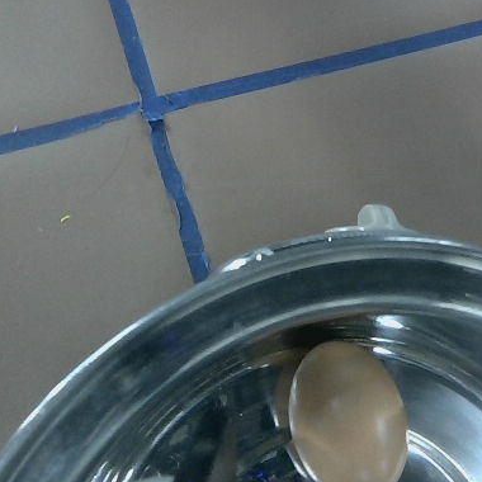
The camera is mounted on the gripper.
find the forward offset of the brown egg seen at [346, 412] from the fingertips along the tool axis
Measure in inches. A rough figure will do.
2 in in the pointing direction.
